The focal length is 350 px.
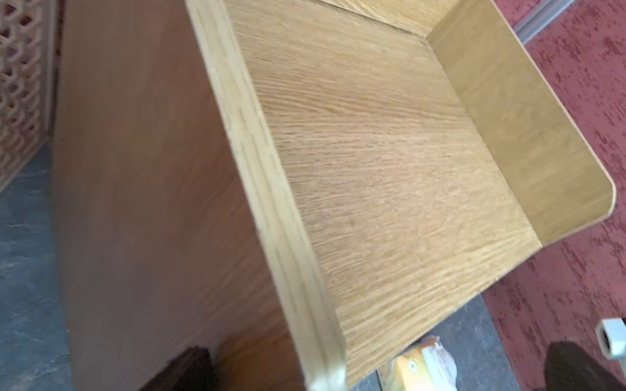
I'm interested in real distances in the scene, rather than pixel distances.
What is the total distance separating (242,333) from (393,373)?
49.1 centimetres

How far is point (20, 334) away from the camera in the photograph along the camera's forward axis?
0.39 meters

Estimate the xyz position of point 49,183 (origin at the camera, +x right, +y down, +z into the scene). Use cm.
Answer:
(-28.2, -1.6, 45.2)

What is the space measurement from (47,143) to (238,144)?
1.575ft

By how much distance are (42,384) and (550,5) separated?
926 mm

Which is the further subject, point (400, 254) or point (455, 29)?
point (455, 29)

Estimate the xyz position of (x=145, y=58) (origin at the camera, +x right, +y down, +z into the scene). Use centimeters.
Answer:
(-5.3, -4.2, 12.3)

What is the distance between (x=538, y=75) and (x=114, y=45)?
330mm

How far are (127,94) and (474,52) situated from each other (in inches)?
12.95

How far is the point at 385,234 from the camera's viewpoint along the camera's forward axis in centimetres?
22.1

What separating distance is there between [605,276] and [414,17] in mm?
597

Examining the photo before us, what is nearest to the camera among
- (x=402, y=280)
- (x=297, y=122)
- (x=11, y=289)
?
(x=402, y=280)

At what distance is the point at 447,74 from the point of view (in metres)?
0.37

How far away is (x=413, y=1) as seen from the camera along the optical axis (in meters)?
0.32

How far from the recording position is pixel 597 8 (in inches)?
22.35

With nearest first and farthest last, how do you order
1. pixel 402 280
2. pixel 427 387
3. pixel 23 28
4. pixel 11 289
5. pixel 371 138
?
pixel 402 280 → pixel 371 138 → pixel 23 28 → pixel 11 289 → pixel 427 387

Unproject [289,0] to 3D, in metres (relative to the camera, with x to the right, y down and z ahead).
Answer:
(-0.017, -0.145, 0.274)

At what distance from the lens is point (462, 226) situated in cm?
26.2

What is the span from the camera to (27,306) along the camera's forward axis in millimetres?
400

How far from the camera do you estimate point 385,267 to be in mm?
212

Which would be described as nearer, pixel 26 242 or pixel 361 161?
pixel 361 161

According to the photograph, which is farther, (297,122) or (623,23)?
(623,23)

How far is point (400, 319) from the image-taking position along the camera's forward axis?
0.666 ft
